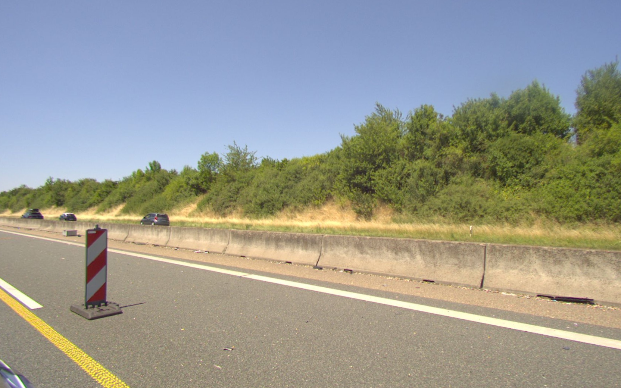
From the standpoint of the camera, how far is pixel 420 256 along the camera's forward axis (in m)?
7.51

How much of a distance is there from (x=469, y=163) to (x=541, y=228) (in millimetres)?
9423

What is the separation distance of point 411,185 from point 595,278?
85.8ft

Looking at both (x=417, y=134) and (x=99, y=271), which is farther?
(x=417, y=134)

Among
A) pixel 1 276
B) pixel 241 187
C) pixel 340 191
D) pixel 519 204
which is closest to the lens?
pixel 1 276

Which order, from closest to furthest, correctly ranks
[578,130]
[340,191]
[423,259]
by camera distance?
[423,259] < [578,130] < [340,191]

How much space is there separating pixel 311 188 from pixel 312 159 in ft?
16.7

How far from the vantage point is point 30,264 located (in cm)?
1035

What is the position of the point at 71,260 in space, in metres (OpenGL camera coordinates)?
(-6.89, -1.88, -10.85)

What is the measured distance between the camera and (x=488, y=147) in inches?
1201

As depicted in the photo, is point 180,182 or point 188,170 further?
point 188,170

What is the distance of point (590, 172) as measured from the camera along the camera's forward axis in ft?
78.6

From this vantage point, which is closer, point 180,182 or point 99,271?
point 99,271

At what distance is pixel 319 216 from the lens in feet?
123

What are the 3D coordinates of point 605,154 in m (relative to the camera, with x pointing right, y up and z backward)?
(19.46, 2.53, -24.15)

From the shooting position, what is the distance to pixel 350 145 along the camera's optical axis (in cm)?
3761

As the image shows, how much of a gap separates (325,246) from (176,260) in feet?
14.6

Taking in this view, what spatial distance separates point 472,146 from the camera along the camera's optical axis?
3197 cm

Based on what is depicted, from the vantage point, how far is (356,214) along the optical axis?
3443 centimetres

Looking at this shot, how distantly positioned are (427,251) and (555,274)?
225 cm

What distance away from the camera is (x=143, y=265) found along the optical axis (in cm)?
987

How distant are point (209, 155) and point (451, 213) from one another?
43028 millimetres

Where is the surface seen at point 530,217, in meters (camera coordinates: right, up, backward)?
(14.61, -1.53, -24.36)
